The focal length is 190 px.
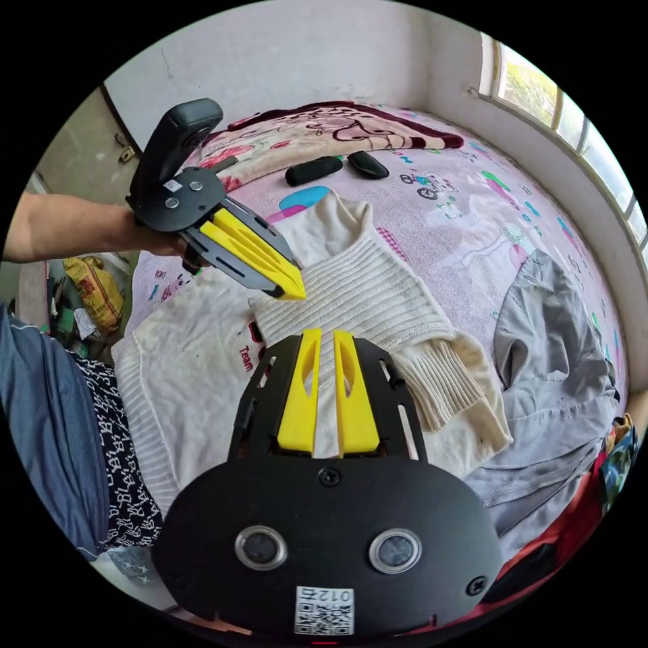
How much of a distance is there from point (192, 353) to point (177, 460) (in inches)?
8.06

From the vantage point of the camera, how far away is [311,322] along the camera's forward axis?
0.896 ft

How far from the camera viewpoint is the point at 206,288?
0.34 metres

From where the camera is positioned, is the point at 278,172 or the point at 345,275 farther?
the point at 278,172

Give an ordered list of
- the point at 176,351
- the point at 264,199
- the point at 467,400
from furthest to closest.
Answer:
the point at 264,199, the point at 176,351, the point at 467,400

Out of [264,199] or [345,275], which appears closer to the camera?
[345,275]

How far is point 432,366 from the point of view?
248 millimetres

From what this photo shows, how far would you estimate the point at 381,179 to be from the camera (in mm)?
443

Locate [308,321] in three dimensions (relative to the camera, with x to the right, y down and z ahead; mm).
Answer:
(-26, -12, 275)

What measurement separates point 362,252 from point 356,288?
0.08 metres

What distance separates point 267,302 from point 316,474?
0.28m

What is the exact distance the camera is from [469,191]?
0.43 meters

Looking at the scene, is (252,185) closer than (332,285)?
No

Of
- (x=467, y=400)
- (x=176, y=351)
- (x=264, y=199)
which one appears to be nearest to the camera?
(x=467, y=400)

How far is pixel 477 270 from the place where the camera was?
0.33 m

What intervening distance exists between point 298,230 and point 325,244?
0.07 m

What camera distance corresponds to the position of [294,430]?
0.204 feet

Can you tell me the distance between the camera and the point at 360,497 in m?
0.04

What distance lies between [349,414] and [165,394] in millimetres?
385

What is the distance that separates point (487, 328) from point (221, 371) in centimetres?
48.9

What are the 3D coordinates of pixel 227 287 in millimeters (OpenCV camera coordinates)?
(-196, -85, 343)

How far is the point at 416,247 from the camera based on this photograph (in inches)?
13.79

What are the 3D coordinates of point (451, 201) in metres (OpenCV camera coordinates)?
(0.374, -0.379, 0.409)
